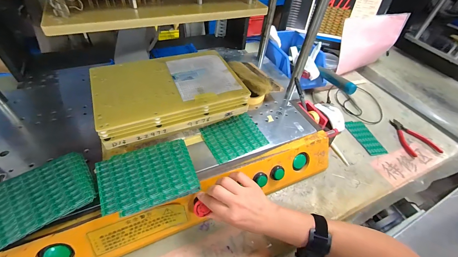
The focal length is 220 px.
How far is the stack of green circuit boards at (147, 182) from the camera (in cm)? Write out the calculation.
Edges: (98, 193), (192, 162)
Real size ≈ 16.5 cm
Apparent size = √((192 − 98)² + (193 − 162)²) = 99 px
Depth = focal length × real size ÷ apparent size = 220 × 16.5 ÷ 99 = 36.7 cm
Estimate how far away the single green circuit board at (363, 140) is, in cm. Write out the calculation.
Edges: (350, 121), (381, 155)
Real size ≈ 13.4 cm
Apparent size = √((381 − 350)² + (155 − 121)²) = 46 px
Depth = focal length × real size ÷ apparent size = 220 × 13.4 ÷ 46 = 64.1 cm
